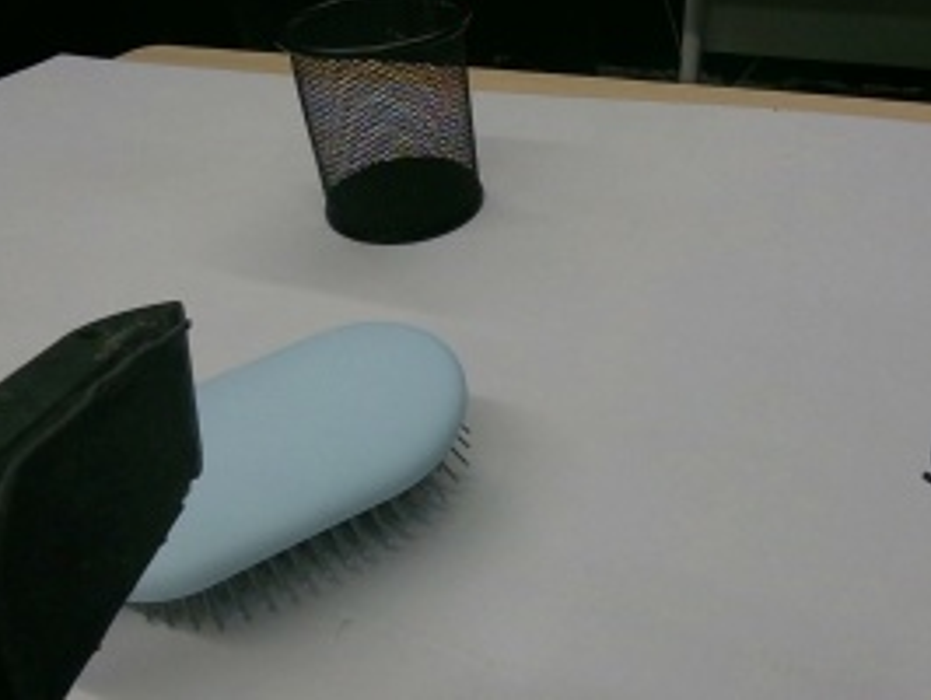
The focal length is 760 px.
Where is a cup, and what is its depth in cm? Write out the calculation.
Pixel: (379, 173)
Opposite edges: (305, 124), (469, 111)
Size in pixels = √((469 − 305)² + (124 − 111)²) = 165 px
Actual size ≈ 7.5 cm
Distance from the camera = focal length × actual size ÷ size in pixels = 760 × 7.5 ÷ 165 = 34.5 cm
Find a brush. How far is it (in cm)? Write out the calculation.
Pixel: (330, 421)
Opposite edges: (240, 369), (335, 568)
Size in pixels = √((335 − 240)² + (568 − 369)²) = 221 px
Actual size ≈ 6.6 cm
Distance from the camera = focal length × actual size ÷ size in pixels = 760 × 6.6 ÷ 221 = 22.7 cm
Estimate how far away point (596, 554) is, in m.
0.222
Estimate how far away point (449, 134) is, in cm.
35.3
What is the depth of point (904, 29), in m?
1.516
